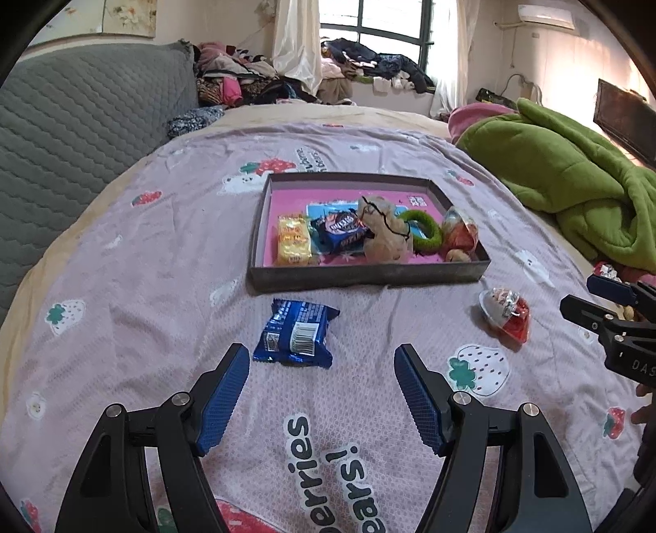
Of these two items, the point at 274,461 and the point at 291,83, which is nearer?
the point at 274,461

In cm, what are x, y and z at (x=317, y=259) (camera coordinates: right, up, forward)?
(-0.8, 2.6, 30.4)

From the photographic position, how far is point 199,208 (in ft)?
1.219

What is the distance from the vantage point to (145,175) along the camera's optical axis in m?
0.473

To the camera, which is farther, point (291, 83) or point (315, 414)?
point (291, 83)

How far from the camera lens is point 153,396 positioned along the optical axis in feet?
0.541

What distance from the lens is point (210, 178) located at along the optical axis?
1.449 feet

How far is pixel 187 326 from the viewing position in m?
0.223

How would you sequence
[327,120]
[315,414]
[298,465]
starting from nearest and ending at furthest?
[298,465] < [315,414] < [327,120]

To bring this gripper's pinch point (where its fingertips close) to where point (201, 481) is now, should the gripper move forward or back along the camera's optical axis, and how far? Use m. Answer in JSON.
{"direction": "back", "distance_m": 0.089}

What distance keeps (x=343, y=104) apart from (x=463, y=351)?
235.2 cm

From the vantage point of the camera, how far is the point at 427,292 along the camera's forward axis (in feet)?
0.915

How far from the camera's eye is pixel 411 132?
0.782 m

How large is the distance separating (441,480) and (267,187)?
417 millimetres

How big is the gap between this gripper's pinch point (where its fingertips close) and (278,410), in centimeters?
9.0

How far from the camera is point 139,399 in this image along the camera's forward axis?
160 millimetres

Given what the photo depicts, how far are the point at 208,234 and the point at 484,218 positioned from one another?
1.569ft

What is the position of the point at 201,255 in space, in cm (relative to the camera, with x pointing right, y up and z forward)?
(-15.7, 3.3, 29.8)

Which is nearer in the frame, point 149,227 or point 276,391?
point 276,391

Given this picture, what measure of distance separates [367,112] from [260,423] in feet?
4.564

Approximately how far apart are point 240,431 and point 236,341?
0.276 feet

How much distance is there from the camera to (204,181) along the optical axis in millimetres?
435

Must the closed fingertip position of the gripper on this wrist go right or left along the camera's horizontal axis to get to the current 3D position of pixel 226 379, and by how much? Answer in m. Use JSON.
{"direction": "left", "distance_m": 0.037}

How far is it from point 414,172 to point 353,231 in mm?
310

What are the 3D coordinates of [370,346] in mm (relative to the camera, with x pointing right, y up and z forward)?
(43, -60, 225)

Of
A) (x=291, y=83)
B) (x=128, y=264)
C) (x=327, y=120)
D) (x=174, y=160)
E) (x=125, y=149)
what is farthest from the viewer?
(x=291, y=83)

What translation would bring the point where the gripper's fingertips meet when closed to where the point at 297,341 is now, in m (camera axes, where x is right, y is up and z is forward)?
(-0.023, -0.016, 0.079)
